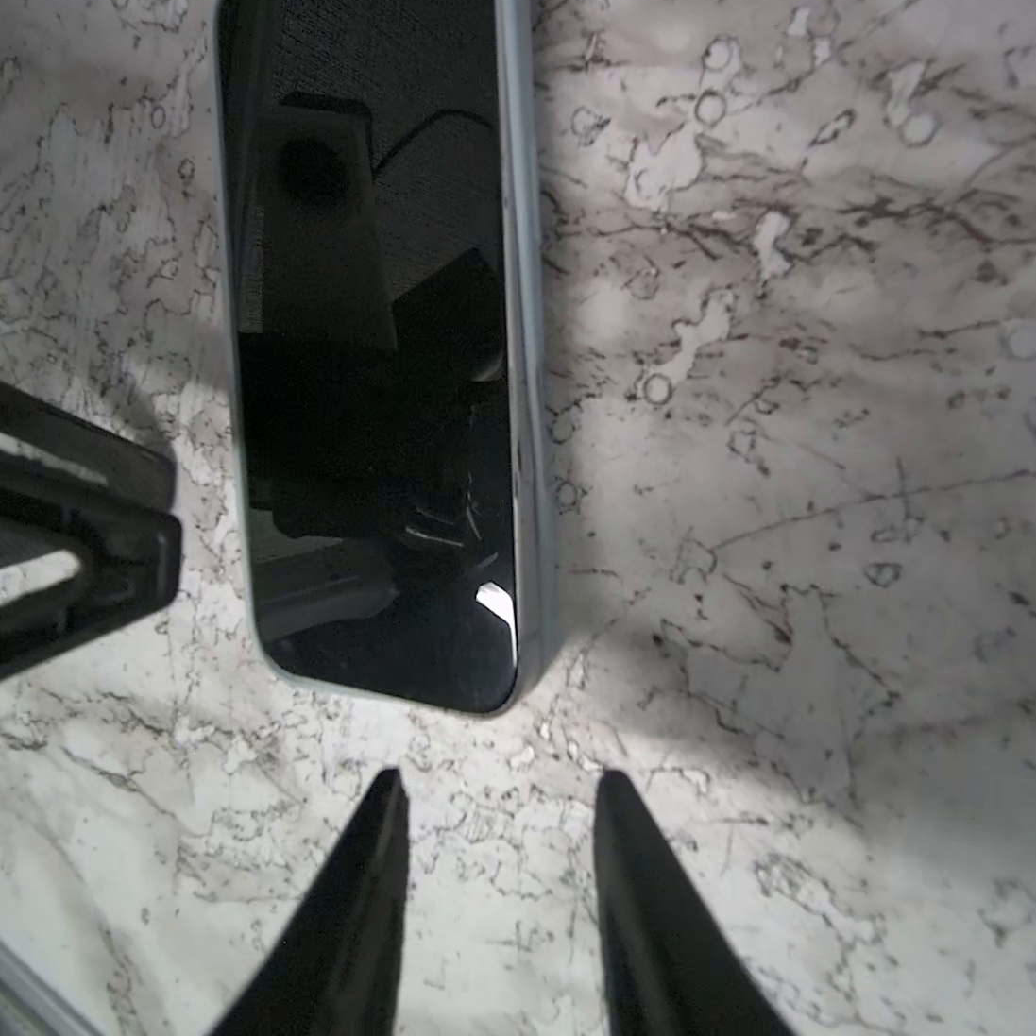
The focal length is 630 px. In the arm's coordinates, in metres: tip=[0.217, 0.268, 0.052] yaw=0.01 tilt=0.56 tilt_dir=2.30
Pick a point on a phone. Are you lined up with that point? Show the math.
Phone: pixel (381, 282)
Where the gripper would land: (571, 698)
Error right in the image ≈ -0.036 m
Error up in the image ≈ 0.079 m
Image right, in the arm's axes = (cos(yaw), sin(yaw)) = (cos(0.01), sin(0.01)) = (1.000, 0.010)
Image up, in the arm's axes = (-sin(yaw), cos(yaw)) = (-0.010, 1.000)
Move = error right × image right + error up × image up = -0.036 × (1.000, 0.010) + 0.079 × (-0.010, 1.000) = (-0.037, 0.079) m
New position = tip + move = (0.217, 0.268) + (-0.037, 0.079) = (0.180, 0.347) m
Length of the move = √((-0.037)² + 0.079²) = 0.087 m
Lined up (within 0.02 m)? 0.087 ≥ 0.02, so no
